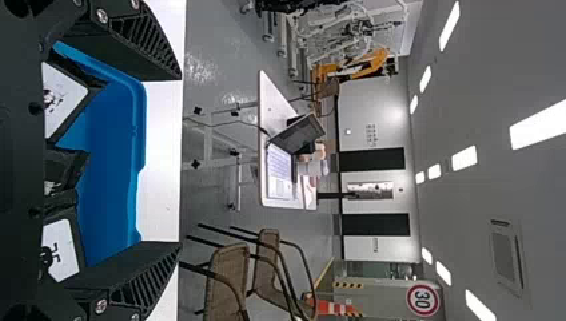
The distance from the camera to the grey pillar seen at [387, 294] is 23.0 feet.
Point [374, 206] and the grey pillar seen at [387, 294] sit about 10.0 feet from each other.
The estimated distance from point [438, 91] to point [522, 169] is 11.7 feet.
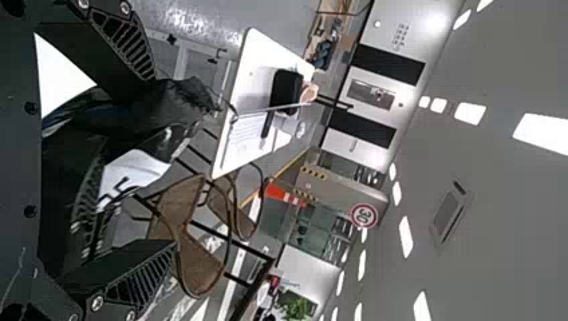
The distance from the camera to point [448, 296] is 10.2 feet.
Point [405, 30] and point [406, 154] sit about 12.6 feet from each other.
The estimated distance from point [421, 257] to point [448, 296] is 3.8 feet.
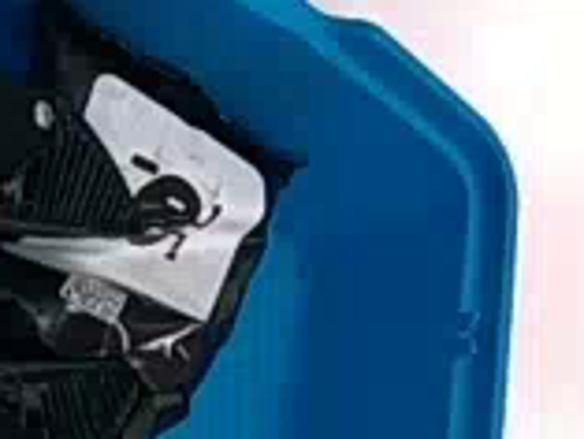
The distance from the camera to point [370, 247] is 0.9 feet.
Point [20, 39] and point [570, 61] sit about 1.1 feet from each other.
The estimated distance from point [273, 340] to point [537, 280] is 0.6 feet.
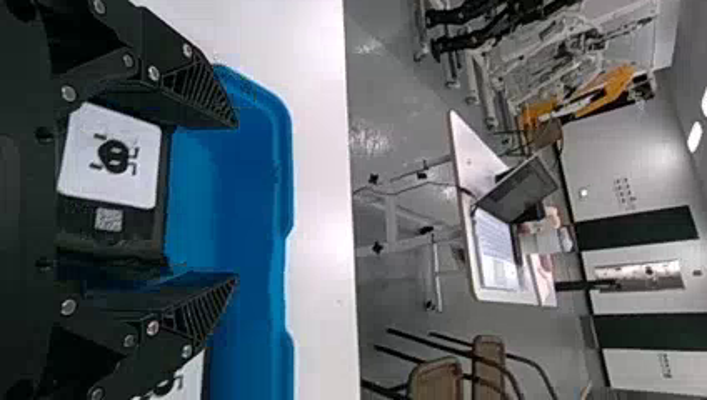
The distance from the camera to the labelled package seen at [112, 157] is 0.8 feet.
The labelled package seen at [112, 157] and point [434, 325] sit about 7.4 feet from each other.
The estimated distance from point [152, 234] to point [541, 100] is 21.7 feet.
